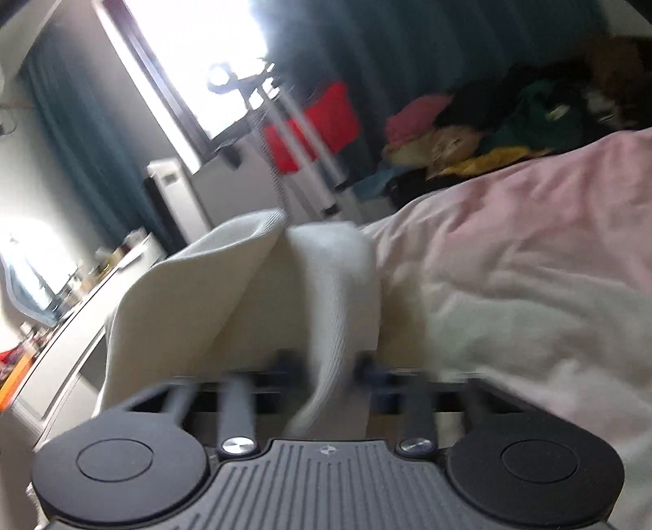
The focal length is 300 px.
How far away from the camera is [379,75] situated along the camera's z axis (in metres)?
1.021

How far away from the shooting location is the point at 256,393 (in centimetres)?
8.4

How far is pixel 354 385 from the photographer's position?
0.114 metres

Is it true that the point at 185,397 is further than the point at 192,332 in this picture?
No

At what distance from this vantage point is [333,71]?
1.020 metres

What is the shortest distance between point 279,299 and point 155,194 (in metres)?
0.741

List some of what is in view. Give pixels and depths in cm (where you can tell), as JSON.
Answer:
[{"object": "bed", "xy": [530, 252]}, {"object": "cream garment", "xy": [260, 293], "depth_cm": 14.0}]

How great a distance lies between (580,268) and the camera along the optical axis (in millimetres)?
127

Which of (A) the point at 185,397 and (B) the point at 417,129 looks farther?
(B) the point at 417,129

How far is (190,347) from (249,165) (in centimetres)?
140.9

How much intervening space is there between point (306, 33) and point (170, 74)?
812 mm

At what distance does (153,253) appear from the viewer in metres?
1.403

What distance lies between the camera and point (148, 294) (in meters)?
0.116

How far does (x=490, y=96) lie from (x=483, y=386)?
0.980 metres

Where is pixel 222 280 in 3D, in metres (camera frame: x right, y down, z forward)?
(-0.047, -0.002, 0.130)

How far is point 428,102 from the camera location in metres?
0.855

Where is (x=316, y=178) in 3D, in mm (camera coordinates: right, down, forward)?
(-34, -301, 835)

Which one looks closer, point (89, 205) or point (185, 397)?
point (185, 397)
